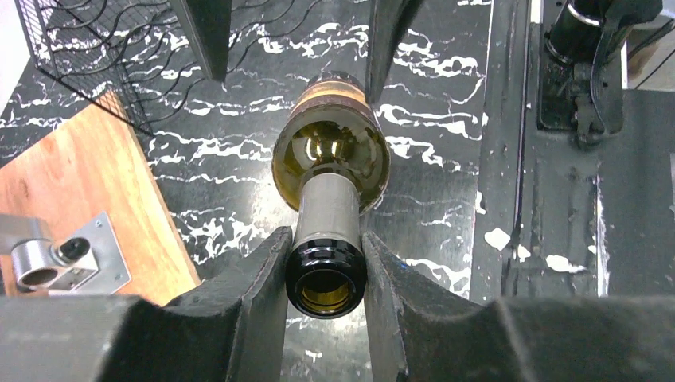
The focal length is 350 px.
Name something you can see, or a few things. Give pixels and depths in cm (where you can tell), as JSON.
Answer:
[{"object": "board", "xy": [79, 183], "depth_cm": 43.6}, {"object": "wire rack", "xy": [87, 56]}]

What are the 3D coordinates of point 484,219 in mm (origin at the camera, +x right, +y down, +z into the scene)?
(148, 24, 332)

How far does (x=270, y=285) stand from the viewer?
92mm

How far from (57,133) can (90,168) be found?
94mm

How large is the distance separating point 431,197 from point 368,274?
0.244 meters

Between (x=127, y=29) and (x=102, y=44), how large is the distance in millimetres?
47

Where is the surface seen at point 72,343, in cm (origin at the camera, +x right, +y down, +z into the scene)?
(-2.4, 1.4, 3.1)

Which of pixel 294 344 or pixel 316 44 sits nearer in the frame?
pixel 294 344

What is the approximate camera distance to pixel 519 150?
1.125ft

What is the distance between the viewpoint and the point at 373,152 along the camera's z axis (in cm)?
19.0

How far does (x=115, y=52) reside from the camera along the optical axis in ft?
1.700

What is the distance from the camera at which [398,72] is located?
1.300 feet

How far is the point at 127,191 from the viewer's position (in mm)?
415

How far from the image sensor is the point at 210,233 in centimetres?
38.7

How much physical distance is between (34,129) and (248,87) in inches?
13.63

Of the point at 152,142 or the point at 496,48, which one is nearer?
the point at 496,48

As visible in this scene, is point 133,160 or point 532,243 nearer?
point 532,243

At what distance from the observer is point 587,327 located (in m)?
0.032
